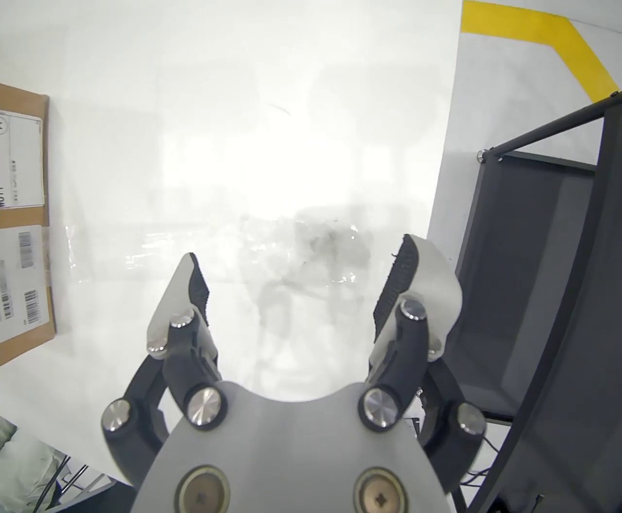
So how far away from us is the surface at (x=384, y=70) in this picture (metres)?

0.129 m.

Quick one: depth of the tape located at (x=219, y=248) (metres)?

0.169 m.

Check: the surface at (x=71, y=371) nearer than 0.4 m to camera?

Yes.

